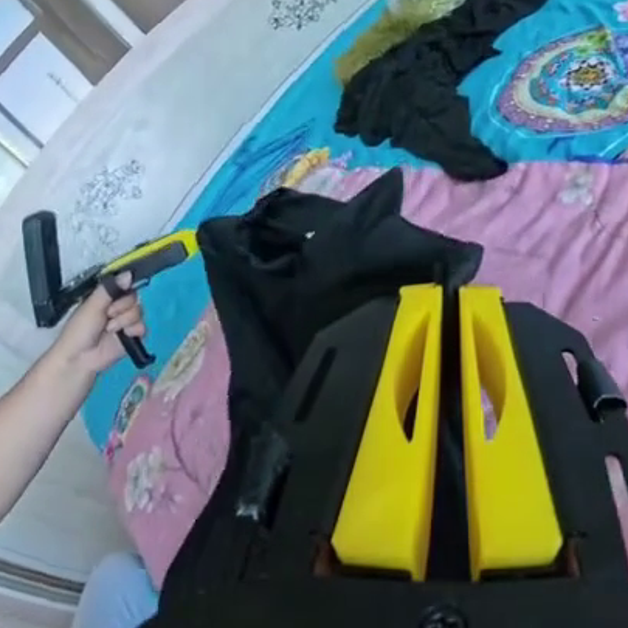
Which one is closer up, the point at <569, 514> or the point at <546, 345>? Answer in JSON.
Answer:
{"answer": "point at <569, 514>"}
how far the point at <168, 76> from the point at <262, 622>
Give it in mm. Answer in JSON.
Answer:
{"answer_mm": 1405}
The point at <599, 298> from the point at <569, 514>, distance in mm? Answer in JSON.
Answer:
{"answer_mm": 348}
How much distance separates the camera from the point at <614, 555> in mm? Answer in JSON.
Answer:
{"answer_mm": 48}
